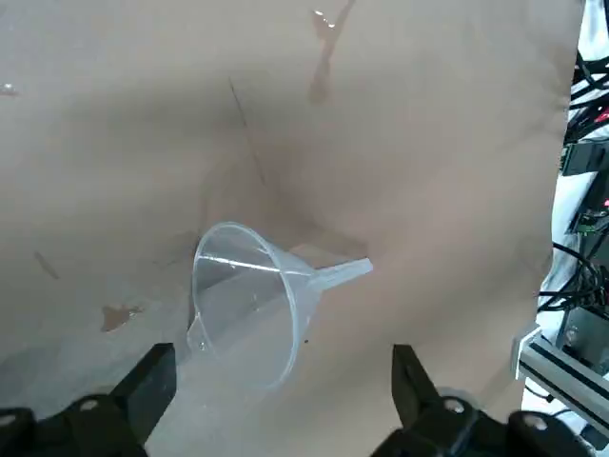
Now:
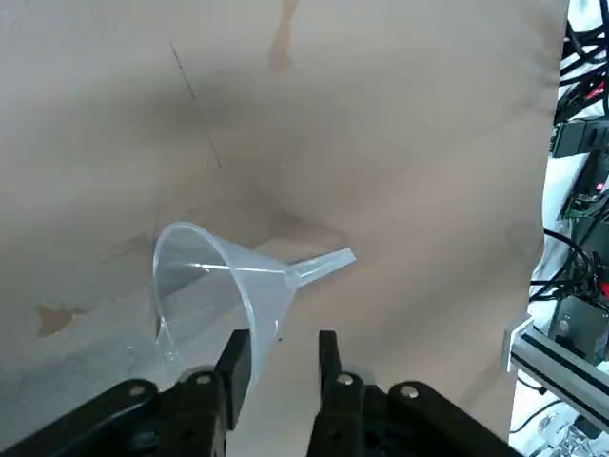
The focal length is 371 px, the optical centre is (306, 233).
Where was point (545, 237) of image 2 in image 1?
[554, 250]
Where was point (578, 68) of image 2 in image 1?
[587, 93]
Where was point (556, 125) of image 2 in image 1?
[566, 145]
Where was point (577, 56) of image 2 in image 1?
[586, 83]
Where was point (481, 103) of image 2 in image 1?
[496, 126]
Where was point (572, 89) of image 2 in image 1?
[581, 112]
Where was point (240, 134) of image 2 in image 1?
[280, 156]
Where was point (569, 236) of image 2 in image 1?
[577, 250]
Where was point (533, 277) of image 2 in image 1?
[542, 288]
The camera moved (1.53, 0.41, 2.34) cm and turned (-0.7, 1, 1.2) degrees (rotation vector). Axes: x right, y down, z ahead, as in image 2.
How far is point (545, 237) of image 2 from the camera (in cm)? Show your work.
In image 1: (554, 250)
Lens distortion: small
Corrected for the turn = (554, 250) rotated by (0.7, -1, -1.2) degrees = (545, 240)
Disparity in y = 240 − 237 = 3 px, too small to triangulate
Depth by eye ≈ 42.1 cm
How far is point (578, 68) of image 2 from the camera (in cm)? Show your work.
In image 1: (587, 93)
Lens distortion: small
Corrected for the turn = (587, 93) rotated by (0.7, -1, -1.2) degrees = (575, 84)
Disparity in y = 84 − 68 = 16 px
Pixels from centre = 84 − 233 = -149 px
Depth = (focal length × move down − pixels from centre × move ahead) / disparity = (371 × 0.41 − (-149) × 2.34) / 16 = (152.11 − (-348.66)) / 16 = 500.77 / 16 = 31.3 cm
